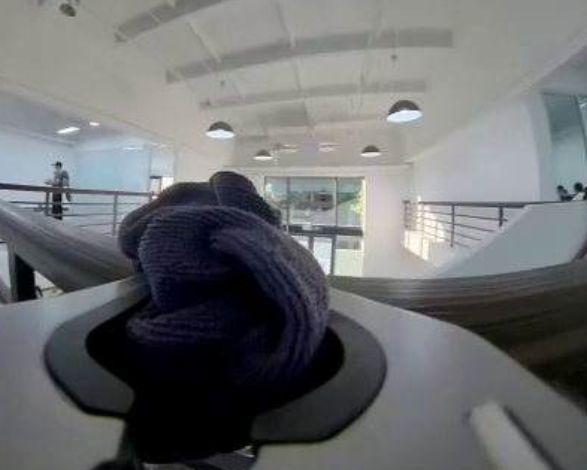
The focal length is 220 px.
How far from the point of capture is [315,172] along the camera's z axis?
17.454ft

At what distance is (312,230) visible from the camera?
5973mm

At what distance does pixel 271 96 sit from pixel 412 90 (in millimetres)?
2397

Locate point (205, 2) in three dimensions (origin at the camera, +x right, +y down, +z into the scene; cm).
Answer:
(-69.6, -225.0, 131.1)

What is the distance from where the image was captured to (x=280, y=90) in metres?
3.361

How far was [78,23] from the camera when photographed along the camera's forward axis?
0.946 meters

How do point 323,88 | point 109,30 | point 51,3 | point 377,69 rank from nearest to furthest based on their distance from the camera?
point 51,3, point 109,30, point 377,69, point 323,88

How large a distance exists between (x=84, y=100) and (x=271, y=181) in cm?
465.1

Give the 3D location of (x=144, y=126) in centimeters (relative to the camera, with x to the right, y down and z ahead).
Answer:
(-218.8, -157.4, 255.2)

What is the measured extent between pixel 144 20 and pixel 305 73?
2.419 meters

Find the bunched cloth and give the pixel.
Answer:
[224, 288]

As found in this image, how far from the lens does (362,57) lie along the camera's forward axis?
8.293 feet

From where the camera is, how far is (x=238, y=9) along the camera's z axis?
62.36 inches

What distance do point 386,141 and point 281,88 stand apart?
2773mm

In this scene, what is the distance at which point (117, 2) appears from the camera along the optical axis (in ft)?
3.227

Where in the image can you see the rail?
(522, 305)

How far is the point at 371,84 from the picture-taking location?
3.193 metres

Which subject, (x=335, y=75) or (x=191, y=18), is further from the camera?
(x=335, y=75)

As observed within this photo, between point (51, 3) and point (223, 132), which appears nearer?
point (51, 3)
